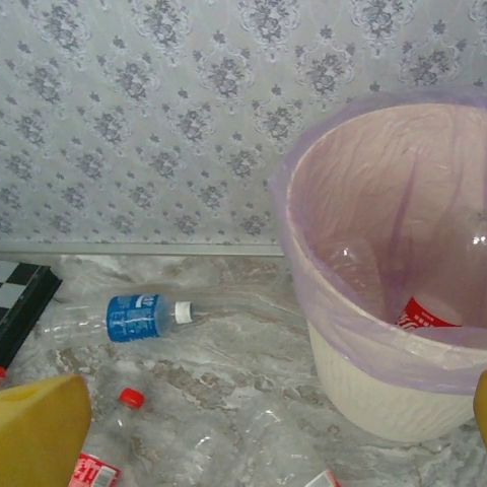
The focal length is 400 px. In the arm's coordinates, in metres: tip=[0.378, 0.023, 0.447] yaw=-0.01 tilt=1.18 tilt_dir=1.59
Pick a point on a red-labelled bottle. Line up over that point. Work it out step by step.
Red-labelled bottle: pixel (427, 312)
Where the gripper would land: below the picture
Error right in the picture: about 0.139 m
Error up in the picture: about 0.194 m
Picture right, in the arm's axes = (cos(yaw), sin(yaw)) = (cos(-0.01), sin(-0.01)) = (1.000, -0.010)
Picture up, in the arm's axes = (-sin(yaw), cos(yaw)) = (0.010, 1.000)
Move = error right * picture right + error up * picture up = 0.139 * (1.000, -0.010) + 0.194 * (0.010, 1.000) = (0.141, 0.193) m
New position = tip + move = (0.378, 0.023) + (0.141, 0.193) = (0.519, 0.216) m
Distance to move = sqrt(0.141^2 + 0.193^2) = 0.239 m
Already lined up (within 0.02 m)? 0.239 >= 0.02, so no
